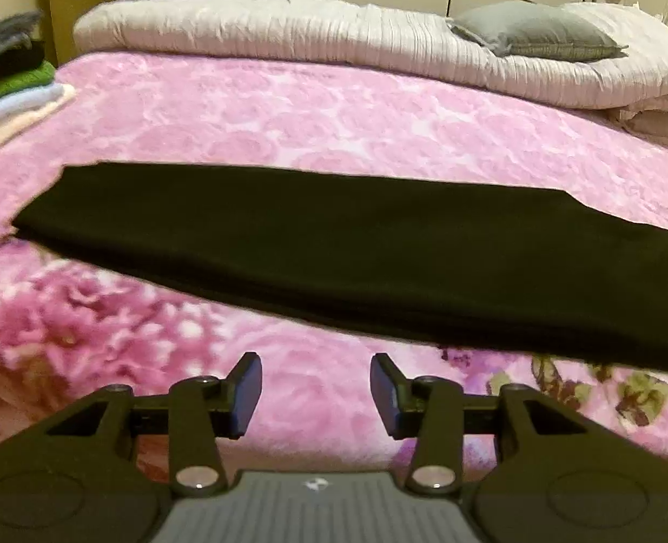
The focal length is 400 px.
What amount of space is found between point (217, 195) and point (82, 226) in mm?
131

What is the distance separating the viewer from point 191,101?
56.6 cm

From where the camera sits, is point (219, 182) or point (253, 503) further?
point (219, 182)

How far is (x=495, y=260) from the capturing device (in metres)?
0.336

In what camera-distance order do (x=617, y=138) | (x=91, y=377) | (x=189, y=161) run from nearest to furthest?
(x=91, y=377) < (x=189, y=161) < (x=617, y=138)

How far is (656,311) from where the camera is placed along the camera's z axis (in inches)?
11.89

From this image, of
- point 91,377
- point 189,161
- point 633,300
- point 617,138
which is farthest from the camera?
point 617,138

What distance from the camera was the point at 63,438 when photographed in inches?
2.40

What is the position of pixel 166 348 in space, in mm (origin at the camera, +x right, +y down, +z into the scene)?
(-108, 50, 244)

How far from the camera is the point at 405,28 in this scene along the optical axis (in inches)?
29.32

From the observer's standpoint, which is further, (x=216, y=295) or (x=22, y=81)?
(x=22, y=81)

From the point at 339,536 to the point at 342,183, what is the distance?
1.236 ft

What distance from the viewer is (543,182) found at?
47.5cm

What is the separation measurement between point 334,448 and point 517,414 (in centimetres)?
15.6

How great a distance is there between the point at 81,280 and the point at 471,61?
0.788 m

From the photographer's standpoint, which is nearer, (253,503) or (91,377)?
(253,503)

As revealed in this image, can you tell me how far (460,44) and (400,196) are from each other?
0.544 metres

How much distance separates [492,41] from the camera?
69.8cm

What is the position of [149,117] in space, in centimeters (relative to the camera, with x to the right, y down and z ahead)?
(-26.9, -22.6, 52.0)

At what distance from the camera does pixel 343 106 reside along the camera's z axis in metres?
0.585

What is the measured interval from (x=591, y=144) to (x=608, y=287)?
17.46 inches

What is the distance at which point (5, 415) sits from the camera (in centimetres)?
19.2

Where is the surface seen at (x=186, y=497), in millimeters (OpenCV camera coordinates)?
(-24, 37, 56)
